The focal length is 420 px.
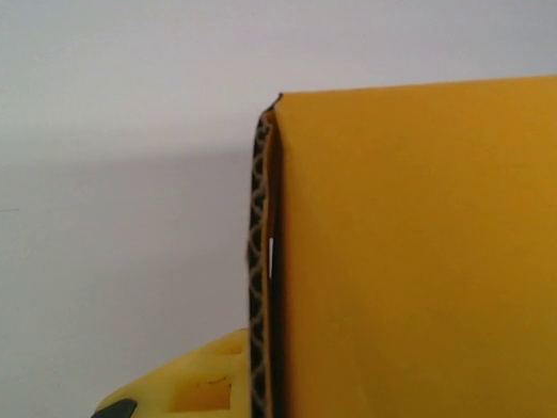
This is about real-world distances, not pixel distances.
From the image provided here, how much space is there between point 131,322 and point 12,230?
80 mm

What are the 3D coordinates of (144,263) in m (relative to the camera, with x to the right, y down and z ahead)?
(-0.070, 0.028, 0.216)

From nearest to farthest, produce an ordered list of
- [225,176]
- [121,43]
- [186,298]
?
[186,298]
[225,176]
[121,43]

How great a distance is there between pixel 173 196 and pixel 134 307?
6.9 centimetres

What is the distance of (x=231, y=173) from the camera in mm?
262

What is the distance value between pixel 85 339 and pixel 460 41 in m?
0.429

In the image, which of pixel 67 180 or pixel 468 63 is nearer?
pixel 67 180

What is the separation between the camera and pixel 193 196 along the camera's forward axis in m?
0.246

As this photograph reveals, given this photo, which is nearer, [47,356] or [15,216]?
[47,356]

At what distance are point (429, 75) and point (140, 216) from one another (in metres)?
0.287

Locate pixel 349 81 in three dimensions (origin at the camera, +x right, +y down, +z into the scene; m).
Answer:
(0.058, -0.105, 0.345)

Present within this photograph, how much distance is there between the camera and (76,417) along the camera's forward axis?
171 mm

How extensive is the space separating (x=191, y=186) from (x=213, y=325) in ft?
0.283

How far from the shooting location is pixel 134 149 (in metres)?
0.255

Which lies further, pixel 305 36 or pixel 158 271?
pixel 305 36

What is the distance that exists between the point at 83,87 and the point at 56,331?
0.545ft

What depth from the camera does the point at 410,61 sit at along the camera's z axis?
1.254 feet

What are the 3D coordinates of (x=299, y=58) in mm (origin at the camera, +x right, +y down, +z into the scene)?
(17, -127, 348)

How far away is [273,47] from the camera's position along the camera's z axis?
1.143 ft

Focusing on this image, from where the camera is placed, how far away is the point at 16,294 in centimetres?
19.2

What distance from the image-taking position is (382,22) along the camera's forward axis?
0.413 metres

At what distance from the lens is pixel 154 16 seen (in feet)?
1.107

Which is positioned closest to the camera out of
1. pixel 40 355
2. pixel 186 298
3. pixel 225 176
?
pixel 40 355
